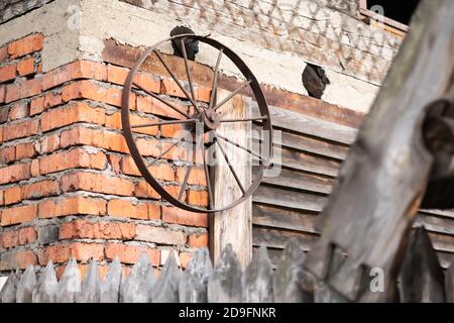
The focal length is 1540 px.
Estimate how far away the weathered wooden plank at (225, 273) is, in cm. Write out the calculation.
Opposite edges: (227, 243), (227, 302)
Real span ~ 15.8 cm
Apparent span = 302 - 243 = 59 px
Distance from the camera = focal length * real span / apparent span = 1540 * 15.8 / 59 = 412.4 cm
